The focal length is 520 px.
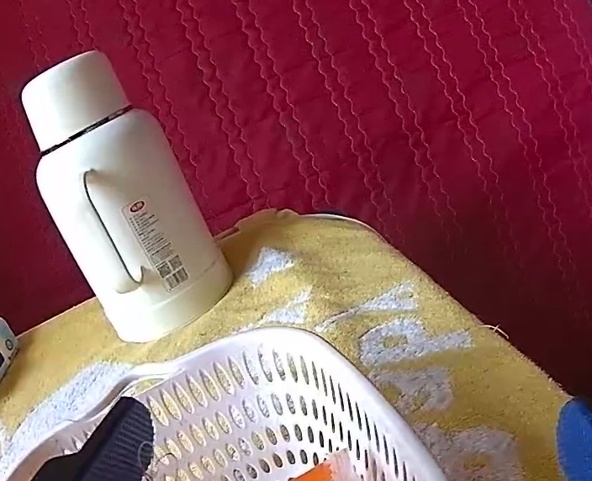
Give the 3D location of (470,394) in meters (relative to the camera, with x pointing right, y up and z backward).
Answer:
(0.087, -0.078, -0.242)

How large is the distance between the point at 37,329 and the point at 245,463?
0.429 meters

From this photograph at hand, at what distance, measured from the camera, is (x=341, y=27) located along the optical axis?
2.995 ft

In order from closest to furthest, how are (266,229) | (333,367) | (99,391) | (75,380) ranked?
1. (333,367)
2. (99,391)
3. (75,380)
4. (266,229)

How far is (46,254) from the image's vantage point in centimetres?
95.4

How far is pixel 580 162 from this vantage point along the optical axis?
3.001ft

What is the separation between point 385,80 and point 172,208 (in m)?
0.617

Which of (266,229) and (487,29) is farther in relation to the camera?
(487,29)

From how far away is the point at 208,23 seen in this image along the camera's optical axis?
0.914 meters

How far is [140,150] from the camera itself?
0.408 m

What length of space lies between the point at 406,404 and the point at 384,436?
106mm

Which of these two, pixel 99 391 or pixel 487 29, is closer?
pixel 99 391

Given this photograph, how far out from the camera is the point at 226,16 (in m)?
0.913

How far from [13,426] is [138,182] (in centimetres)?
23.9

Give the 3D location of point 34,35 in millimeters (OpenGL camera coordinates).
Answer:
(-541, 417, -903)

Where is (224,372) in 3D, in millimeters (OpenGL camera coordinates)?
(-33, -59, -228)

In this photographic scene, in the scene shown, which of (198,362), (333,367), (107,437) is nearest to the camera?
(107,437)

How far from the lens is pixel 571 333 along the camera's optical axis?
95.0 centimetres

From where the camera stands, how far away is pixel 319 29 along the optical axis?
0.914m

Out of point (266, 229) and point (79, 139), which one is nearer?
point (79, 139)

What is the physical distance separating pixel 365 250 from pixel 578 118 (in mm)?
725

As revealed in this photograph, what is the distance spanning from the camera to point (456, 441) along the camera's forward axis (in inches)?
8.55

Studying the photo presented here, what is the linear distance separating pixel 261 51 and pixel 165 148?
22.00 inches
